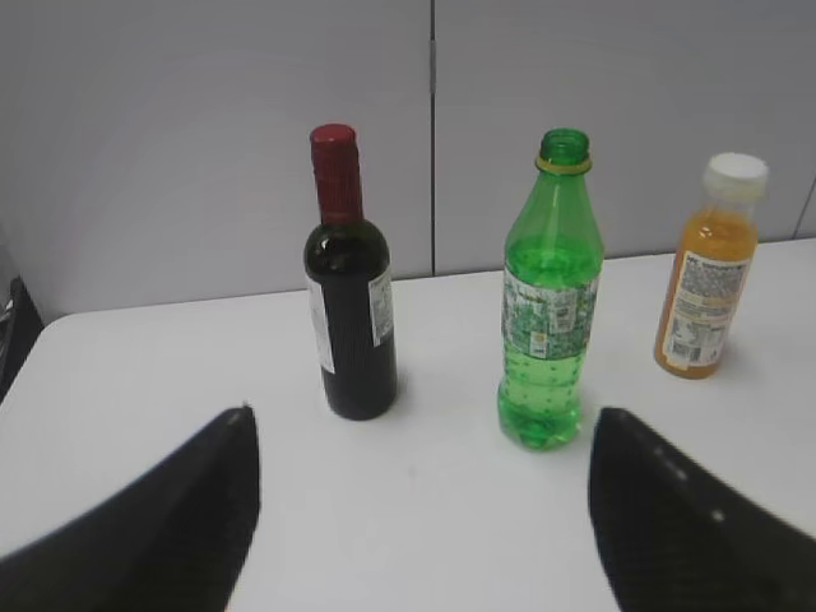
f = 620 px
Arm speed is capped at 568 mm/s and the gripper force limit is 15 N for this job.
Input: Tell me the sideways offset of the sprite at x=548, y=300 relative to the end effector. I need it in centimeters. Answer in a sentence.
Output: The horizontal offset in the image from the tool tip to the sprite at x=548, y=300 is 7.6 centimetres to the right.
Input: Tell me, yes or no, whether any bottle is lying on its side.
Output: No, every bottle is standing upright.
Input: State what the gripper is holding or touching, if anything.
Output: Nothing
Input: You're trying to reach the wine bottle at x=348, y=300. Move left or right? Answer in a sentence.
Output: To center on the wine bottle at x=348, y=300, the arm must translate left.
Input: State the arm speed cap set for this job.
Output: The arm speed is capped at 568 mm/s.
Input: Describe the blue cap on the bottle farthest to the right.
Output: The cap on the rightmost bottle is white, not blue.
